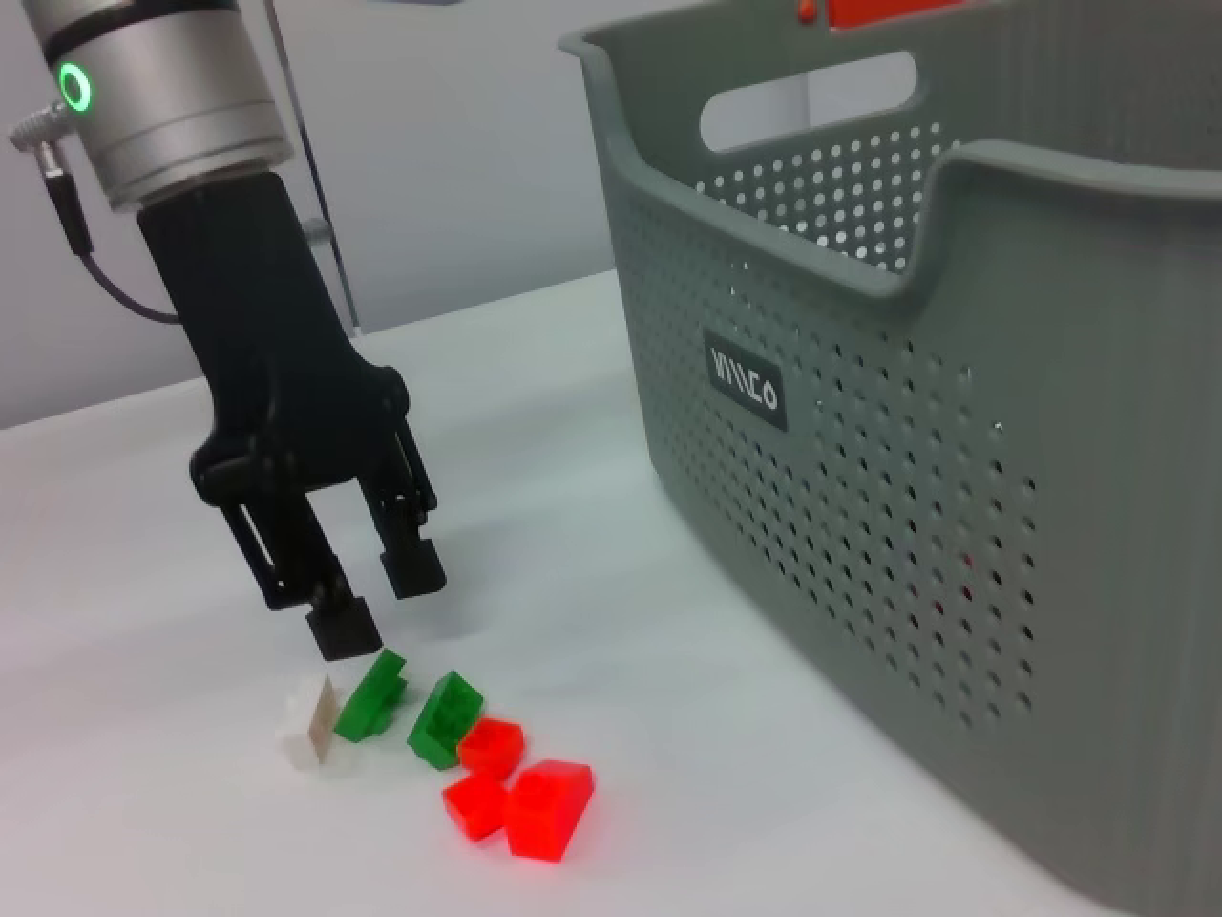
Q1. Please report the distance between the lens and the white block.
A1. 40 cm

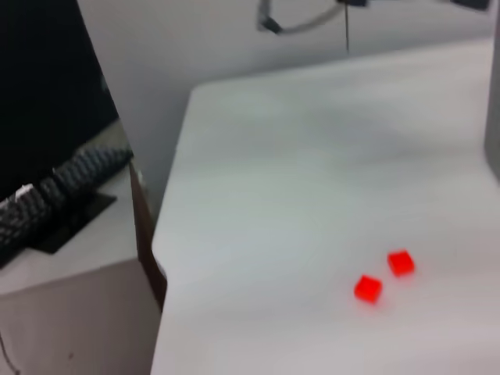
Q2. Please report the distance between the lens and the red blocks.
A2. 36 cm

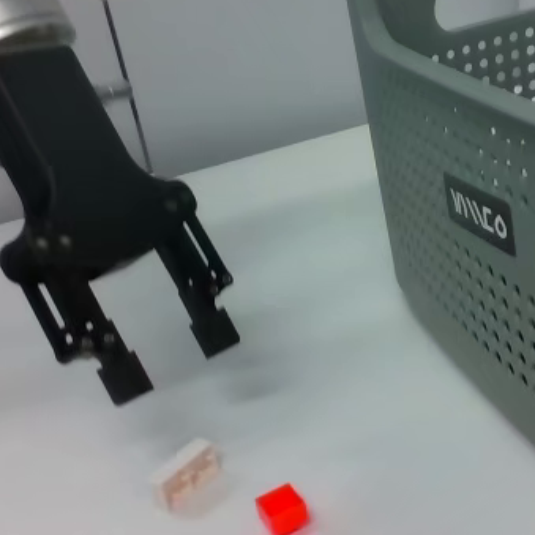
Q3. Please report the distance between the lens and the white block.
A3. 43 cm

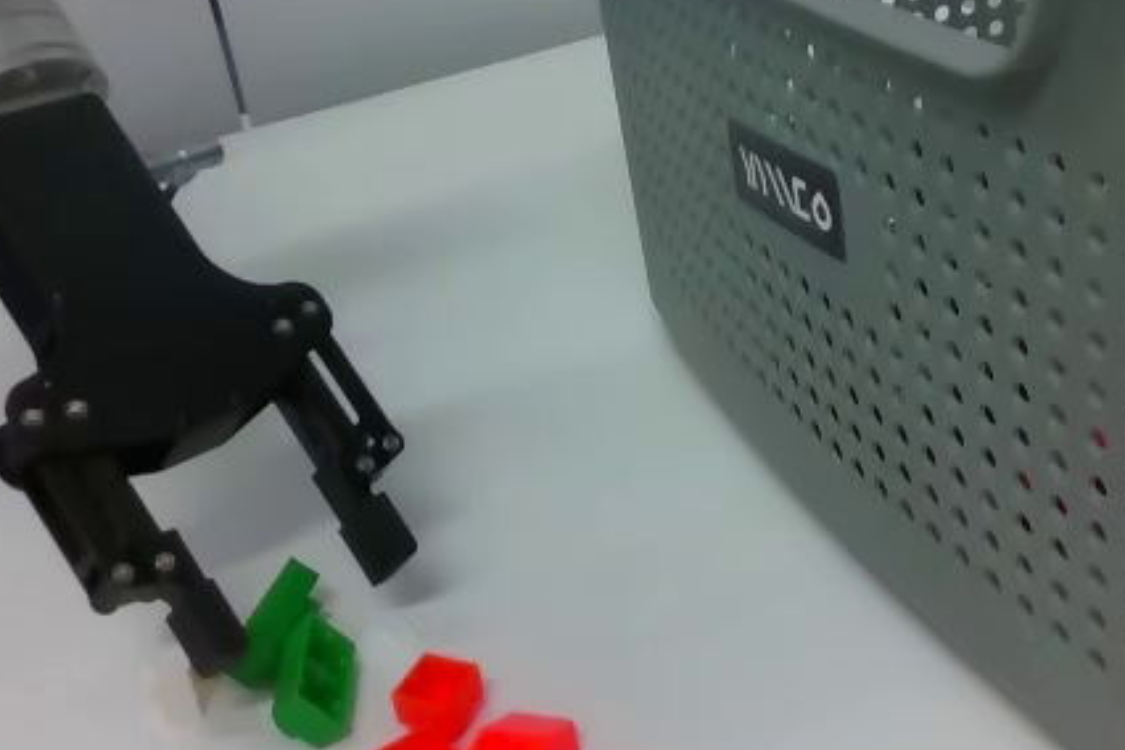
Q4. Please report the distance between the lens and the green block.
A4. 39 cm

